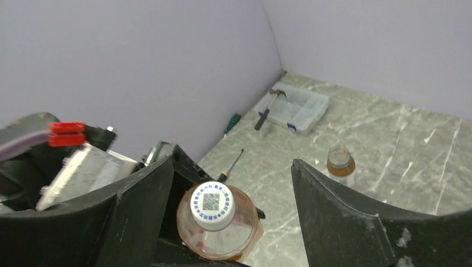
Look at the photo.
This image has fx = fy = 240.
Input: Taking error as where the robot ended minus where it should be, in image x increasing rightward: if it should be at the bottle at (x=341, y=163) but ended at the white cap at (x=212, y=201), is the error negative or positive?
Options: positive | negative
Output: negative
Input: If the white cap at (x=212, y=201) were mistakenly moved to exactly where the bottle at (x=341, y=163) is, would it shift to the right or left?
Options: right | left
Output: right
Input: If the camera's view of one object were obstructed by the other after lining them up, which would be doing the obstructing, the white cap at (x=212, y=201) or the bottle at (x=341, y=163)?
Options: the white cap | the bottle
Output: the white cap
